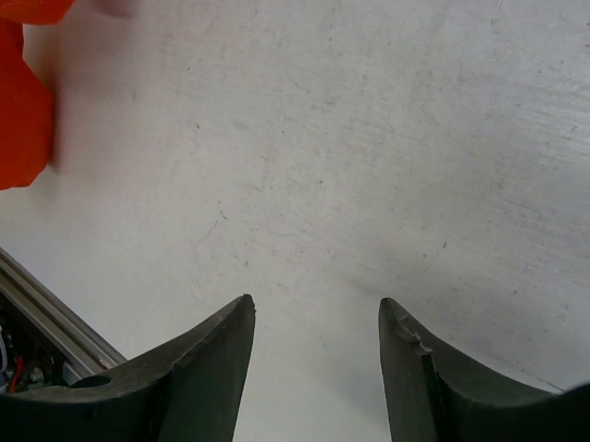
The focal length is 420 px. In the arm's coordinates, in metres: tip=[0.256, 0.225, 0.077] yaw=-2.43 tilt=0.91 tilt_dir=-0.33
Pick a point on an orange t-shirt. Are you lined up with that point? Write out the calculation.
Orange t-shirt: at (20, 103)
Where the gripper would land if lowered straight down: (392, 281)
Error right in the image ≈ -0.289 m
Error up in the image ≈ 0.111 m
Image right, in the arm's axes = (cos(yaw), sin(yaw)) = (cos(-2.43), sin(-2.43)) = (-0.757, -0.653)
Image up, in the arm's axes = (-sin(yaw), cos(yaw)) = (0.653, -0.757)
Move = error right × image right + error up × image up = -0.289 × (-0.757, -0.653) + 0.111 × (0.653, -0.757) = (0.291, 0.105) m
New position = tip + move = (0.256, 0.225) + (0.291, 0.105) = (0.547, 0.330) m
Length of the move = √(0.291² + 0.105²) = 0.309 m
Lined up (within 0.02 m)? 0.309 ≥ 0.02, so no
